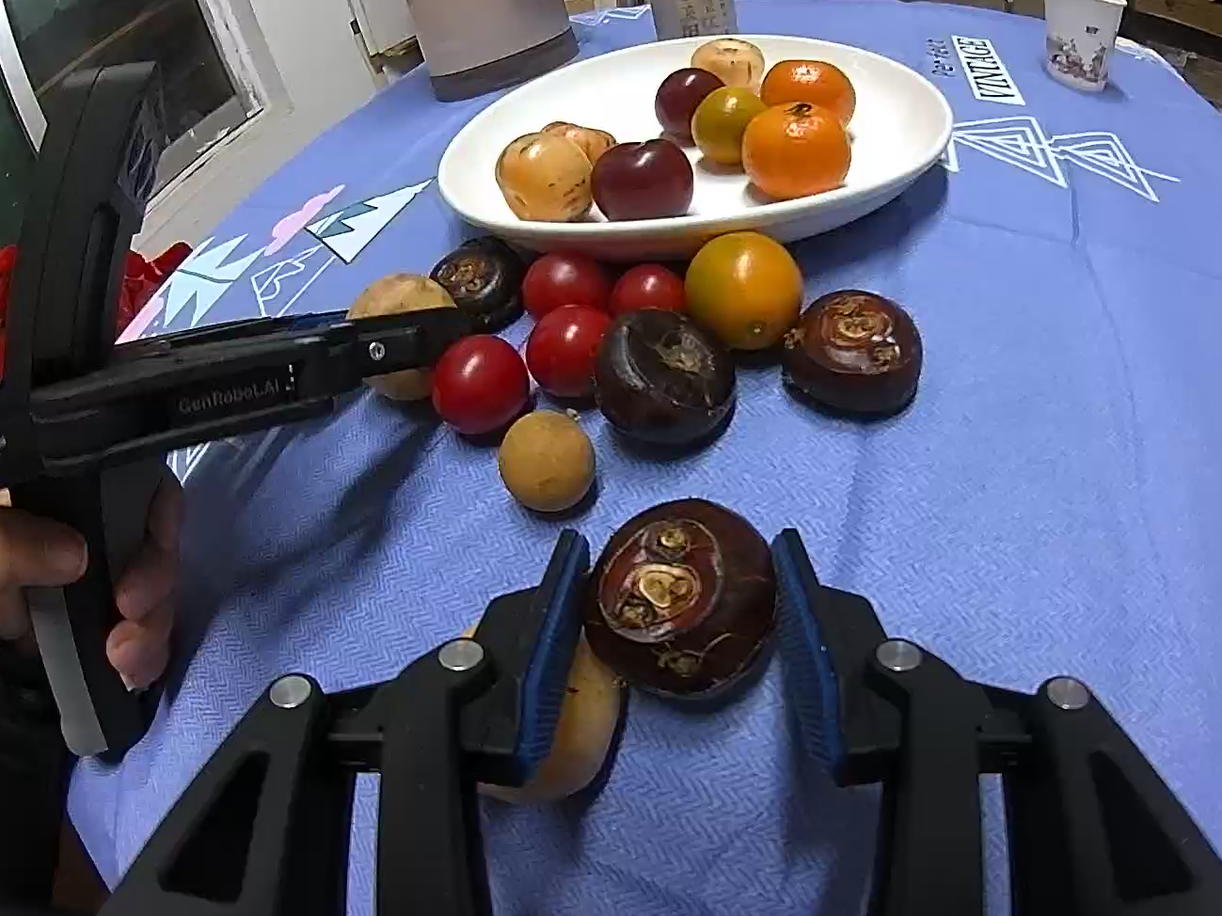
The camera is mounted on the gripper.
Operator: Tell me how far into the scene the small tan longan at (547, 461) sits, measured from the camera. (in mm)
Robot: 148mm.
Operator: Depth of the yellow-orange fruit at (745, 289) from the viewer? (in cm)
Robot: 16.6cm.
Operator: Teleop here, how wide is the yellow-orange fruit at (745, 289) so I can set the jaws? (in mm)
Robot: 36mm.
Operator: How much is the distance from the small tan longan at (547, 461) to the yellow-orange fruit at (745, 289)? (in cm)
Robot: 7.5cm.
